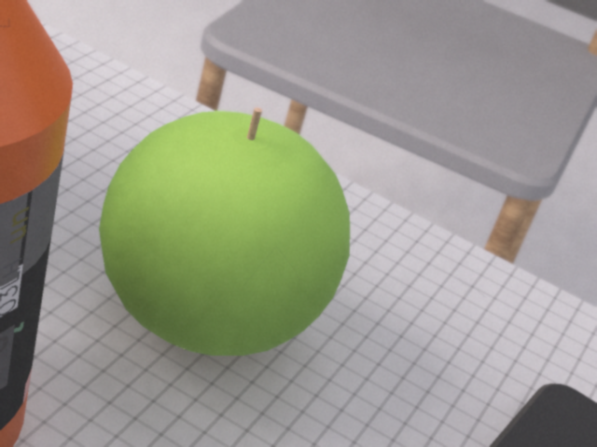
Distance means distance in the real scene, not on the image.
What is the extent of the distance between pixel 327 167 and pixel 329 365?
7.0 cm

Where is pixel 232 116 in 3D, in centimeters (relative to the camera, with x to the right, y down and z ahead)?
(-2.0, -3.3, 35.5)

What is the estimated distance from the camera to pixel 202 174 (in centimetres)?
33.1

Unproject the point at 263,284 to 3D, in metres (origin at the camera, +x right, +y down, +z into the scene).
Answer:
(-0.010, 0.018, 0.331)

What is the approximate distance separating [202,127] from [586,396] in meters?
0.16

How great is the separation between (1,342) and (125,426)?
6.7 centimetres

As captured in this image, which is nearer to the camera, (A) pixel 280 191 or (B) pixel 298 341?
(A) pixel 280 191

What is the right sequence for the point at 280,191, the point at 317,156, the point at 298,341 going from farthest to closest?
the point at 298,341 → the point at 317,156 → the point at 280,191

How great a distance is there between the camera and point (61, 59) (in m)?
0.27

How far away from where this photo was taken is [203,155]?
0.34 metres

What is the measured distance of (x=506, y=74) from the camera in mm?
1409

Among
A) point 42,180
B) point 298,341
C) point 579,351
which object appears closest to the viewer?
point 42,180

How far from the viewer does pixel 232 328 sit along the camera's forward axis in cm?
33.7

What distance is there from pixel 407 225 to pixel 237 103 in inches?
65.76

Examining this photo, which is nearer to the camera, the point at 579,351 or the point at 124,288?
the point at 124,288

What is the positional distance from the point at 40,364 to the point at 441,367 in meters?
0.14

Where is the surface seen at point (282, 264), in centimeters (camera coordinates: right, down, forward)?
(-0.5, 1.2, 33.1)

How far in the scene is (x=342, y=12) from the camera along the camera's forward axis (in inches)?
56.54

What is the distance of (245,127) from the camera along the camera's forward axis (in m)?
0.35

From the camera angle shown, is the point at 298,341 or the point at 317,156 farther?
the point at 298,341

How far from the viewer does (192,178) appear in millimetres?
331

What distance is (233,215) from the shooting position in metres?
0.33
